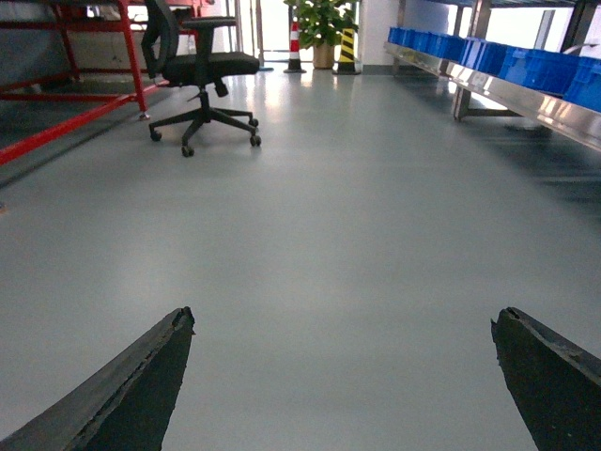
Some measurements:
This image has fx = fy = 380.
the depth at point (x=540, y=72)?
a: 5.0 ft
b: 7.3 ft
Answer: a
What's the distance to point (x=162, y=31) from the camera position?
a: 3.4 ft
b: 5.7 ft
Answer: b
Find the real distance, not the image one, between point (x=531, y=396) and point (x=162, y=31).
a: 11.0 ft
b: 6.8 ft
Answer: b
Tell me which of point (x=110, y=382) and point (x=531, y=70) sits nearer to the lens.
a: point (x=531, y=70)
b: point (x=110, y=382)
Answer: b
What's farther from the viewpoint: point (x=531, y=396) or point (x=164, y=138)?
a: point (x=164, y=138)
b: point (x=531, y=396)
Answer: a
